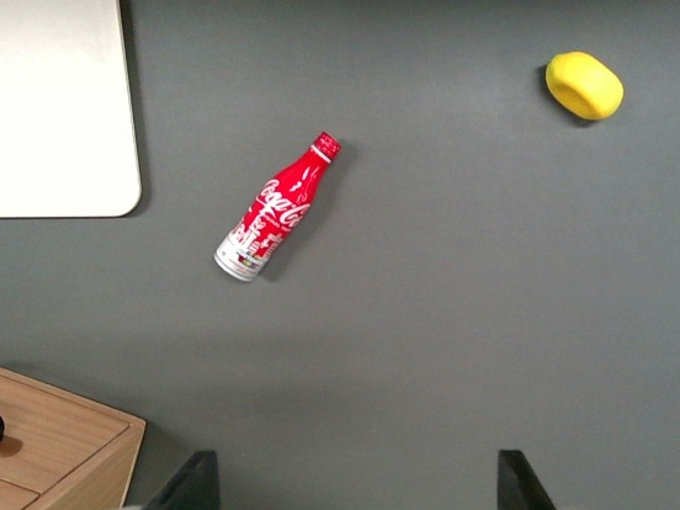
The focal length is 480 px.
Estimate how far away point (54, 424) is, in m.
0.570
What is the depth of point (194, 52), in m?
0.530
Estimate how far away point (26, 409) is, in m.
0.576
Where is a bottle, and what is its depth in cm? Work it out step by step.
Position in the image: (282, 203)
Endpoints: (229, 274), (332, 137)
Apparent size = √((332 − 229)² + (274 − 137)²) = 171 px
True size ≈ 18.9 cm
Distance = focal length × true size ÷ apparent size = 480 × 18.9 ÷ 171 = 53.1 cm
